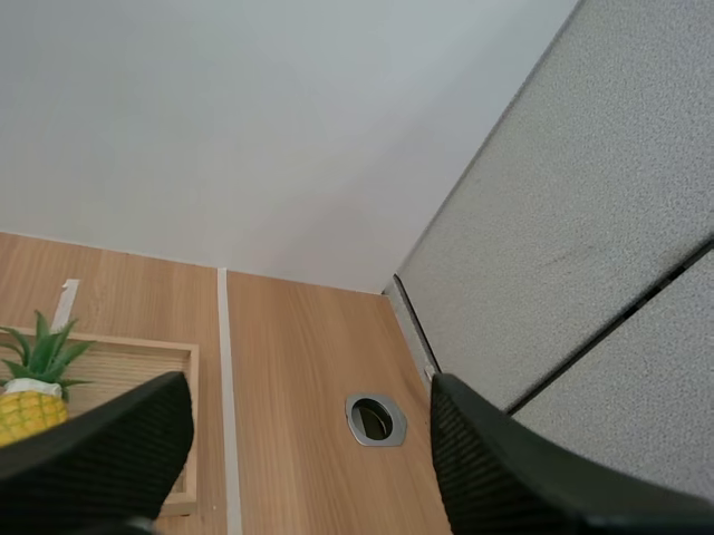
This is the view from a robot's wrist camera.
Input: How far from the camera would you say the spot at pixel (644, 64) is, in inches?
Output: 16.2 inches.
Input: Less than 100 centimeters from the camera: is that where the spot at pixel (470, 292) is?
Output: Yes.
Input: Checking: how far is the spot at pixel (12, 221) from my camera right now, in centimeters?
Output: 47.1 centimeters.
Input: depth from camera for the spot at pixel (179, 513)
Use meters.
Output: 0.351 meters.
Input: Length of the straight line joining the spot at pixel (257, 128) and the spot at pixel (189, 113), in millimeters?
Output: 70 millimeters.
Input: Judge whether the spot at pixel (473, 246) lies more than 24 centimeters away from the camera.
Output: Yes.
